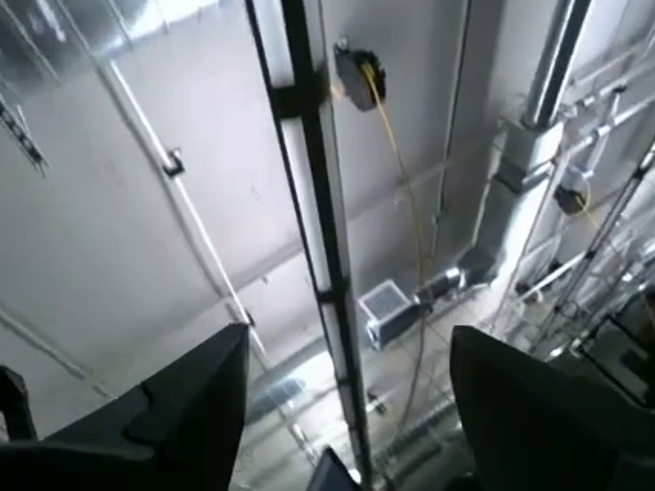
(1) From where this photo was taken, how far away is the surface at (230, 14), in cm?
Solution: 170.0 cm
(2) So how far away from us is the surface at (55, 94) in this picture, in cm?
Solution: 161.1 cm
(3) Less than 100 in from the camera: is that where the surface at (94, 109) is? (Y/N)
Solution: Y
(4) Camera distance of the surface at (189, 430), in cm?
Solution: 6.6 cm
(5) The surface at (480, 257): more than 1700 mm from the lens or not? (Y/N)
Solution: Y
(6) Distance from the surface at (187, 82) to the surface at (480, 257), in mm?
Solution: 3060 mm
